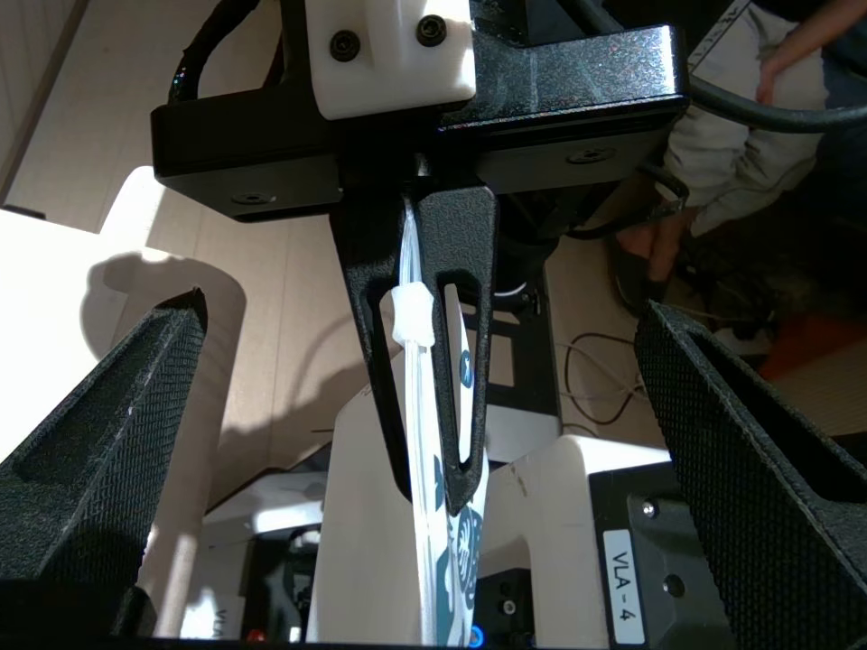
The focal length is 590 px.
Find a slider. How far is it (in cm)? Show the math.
Location: (412, 315)
Opposite edges: (411, 282), (413, 344)
Span in the image = √((413 − 411)² + (344 − 282)²) = 62 px
True span ≈ 1.4 cm
Distance from the camera = focal length × true span ÷ span in the image = 590 × 1.4 ÷ 62 = 13.3 cm
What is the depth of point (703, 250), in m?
1.863
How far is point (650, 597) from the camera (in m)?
0.215
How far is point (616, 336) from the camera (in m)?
1.645
